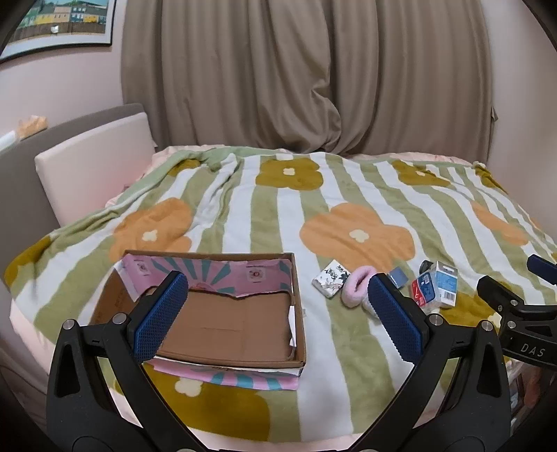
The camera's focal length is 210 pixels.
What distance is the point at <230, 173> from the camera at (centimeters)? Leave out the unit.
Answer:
78.5
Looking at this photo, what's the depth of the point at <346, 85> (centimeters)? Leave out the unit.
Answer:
83.5
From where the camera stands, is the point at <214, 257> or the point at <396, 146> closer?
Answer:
point at <214, 257>
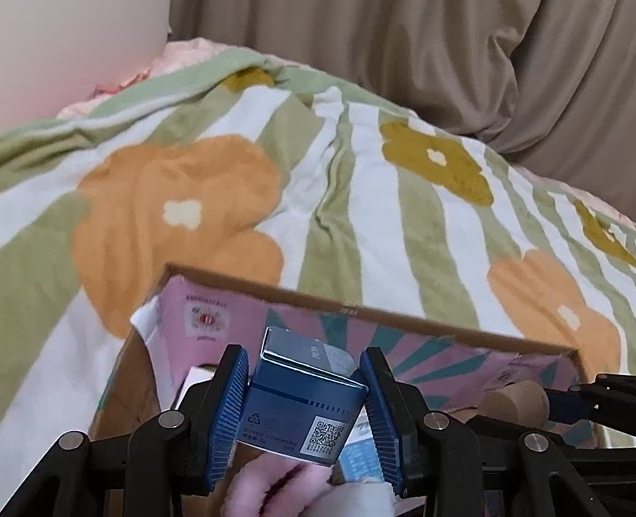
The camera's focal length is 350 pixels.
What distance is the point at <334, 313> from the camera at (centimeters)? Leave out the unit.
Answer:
19.8
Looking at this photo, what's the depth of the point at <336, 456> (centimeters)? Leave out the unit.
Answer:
10.7
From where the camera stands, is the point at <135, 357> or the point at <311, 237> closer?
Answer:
point at <135, 357>
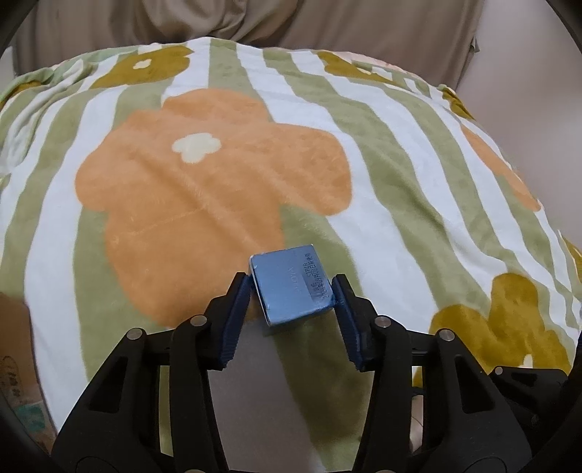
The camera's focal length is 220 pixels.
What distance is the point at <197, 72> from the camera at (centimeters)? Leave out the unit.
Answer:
32.3
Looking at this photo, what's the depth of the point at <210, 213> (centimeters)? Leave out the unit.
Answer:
14.8
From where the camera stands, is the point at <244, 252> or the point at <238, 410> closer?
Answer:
point at <238, 410>
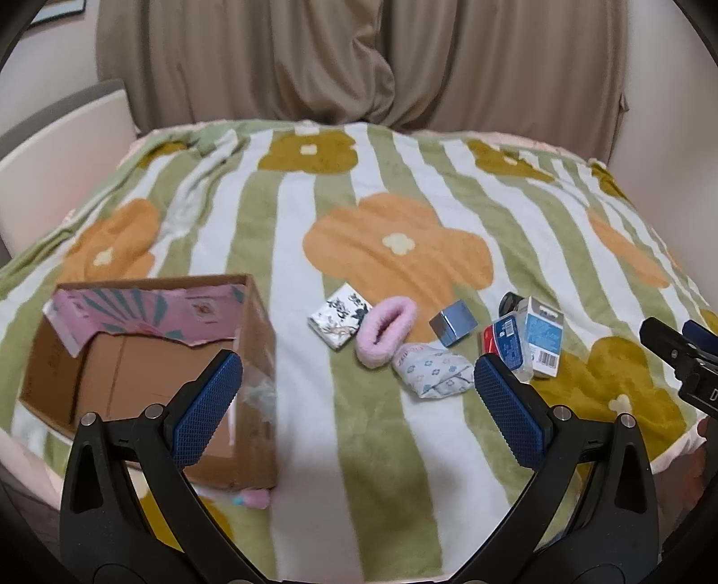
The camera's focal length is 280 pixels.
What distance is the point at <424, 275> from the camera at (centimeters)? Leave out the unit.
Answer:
35.5
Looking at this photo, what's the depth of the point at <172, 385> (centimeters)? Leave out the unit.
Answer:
23.6
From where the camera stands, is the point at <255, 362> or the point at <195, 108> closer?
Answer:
point at <255, 362>
